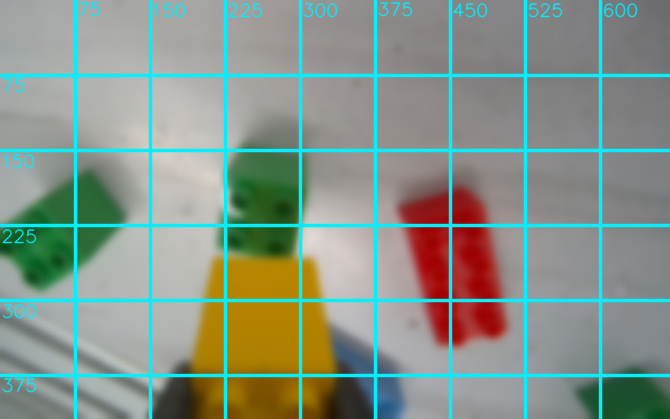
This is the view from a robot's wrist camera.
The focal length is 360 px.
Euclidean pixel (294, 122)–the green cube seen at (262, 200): 45 millimetres
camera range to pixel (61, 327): 196 millimetres
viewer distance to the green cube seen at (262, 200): 134 millimetres
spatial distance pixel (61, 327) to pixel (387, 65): 228 millimetres
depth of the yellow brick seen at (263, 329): 101 millimetres
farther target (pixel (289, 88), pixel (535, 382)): pixel (535, 382)
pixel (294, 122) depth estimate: 162 millimetres
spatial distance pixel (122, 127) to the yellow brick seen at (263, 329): 118 millimetres
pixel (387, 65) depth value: 156 millimetres
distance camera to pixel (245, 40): 146 millimetres
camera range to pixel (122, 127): 154 millimetres
